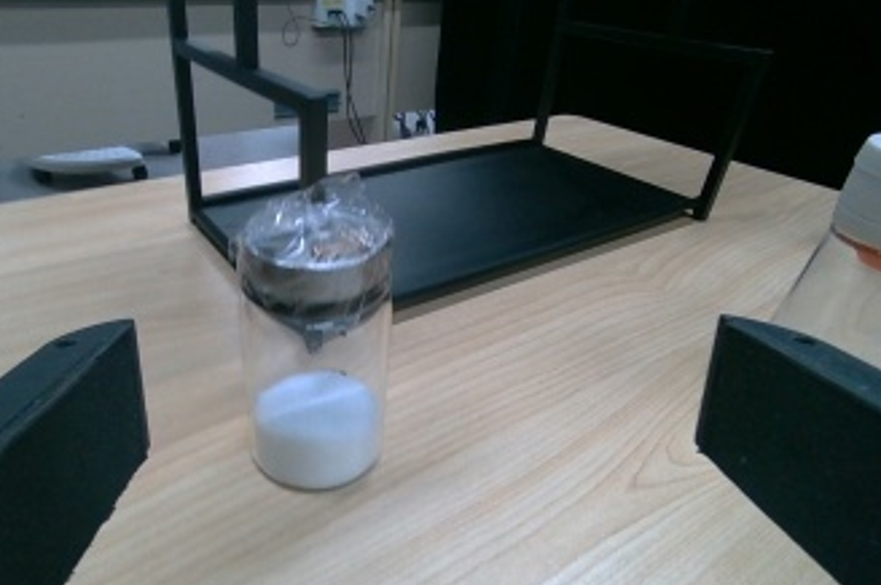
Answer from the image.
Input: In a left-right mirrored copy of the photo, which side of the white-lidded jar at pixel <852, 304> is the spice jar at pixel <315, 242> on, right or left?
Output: Right
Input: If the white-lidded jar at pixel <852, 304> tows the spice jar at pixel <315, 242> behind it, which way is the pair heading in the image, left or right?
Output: Right
